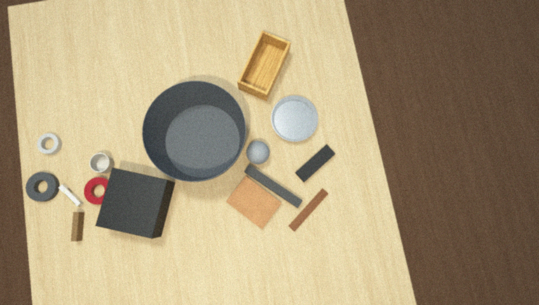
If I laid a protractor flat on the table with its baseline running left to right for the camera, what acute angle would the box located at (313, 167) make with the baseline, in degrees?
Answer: 42°
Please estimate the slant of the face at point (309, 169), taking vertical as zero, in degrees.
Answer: 90°
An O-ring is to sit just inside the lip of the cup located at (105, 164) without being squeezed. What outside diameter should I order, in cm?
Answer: 4cm
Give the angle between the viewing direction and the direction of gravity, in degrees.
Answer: 9°
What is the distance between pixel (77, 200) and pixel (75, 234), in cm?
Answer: 8cm
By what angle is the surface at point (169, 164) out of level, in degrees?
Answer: 77°
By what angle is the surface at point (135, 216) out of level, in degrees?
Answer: 0°
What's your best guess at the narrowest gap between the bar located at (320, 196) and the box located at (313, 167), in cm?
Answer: 4cm
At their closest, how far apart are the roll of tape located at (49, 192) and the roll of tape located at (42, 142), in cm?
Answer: 4cm
